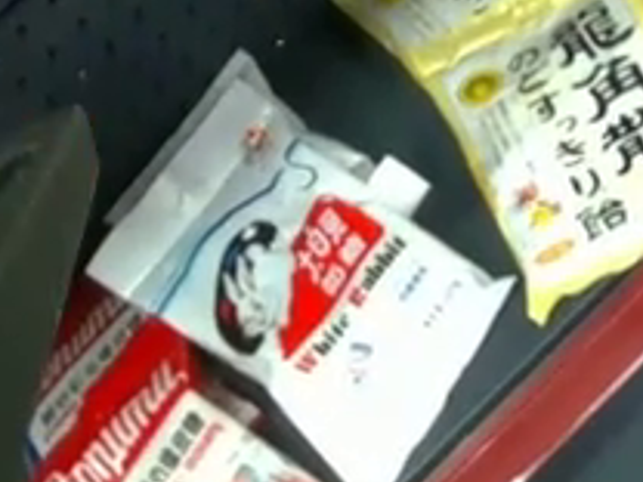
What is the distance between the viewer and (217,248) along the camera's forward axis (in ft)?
1.90

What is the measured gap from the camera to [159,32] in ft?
2.06

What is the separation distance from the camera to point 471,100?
0.57m

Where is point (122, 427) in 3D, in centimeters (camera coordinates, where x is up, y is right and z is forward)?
(-10.1, -10.6, 57.0)

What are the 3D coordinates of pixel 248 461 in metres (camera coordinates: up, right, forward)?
(-0.115, -0.037, 0.545)

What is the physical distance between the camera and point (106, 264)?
0.60 meters

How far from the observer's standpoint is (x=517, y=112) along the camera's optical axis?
549 millimetres

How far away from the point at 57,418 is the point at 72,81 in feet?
0.65

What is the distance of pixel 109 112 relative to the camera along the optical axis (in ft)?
2.12

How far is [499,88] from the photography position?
56.4cm

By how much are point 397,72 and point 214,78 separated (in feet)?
0.41

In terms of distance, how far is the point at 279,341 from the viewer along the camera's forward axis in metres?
0.55

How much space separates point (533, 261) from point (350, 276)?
9.7 centimetres

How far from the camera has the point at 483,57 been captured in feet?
1.90

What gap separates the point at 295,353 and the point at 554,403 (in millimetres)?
138

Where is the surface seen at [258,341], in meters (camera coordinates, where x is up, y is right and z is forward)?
(-0.054, -0.033, 0.553)

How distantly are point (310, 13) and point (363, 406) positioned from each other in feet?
0.91
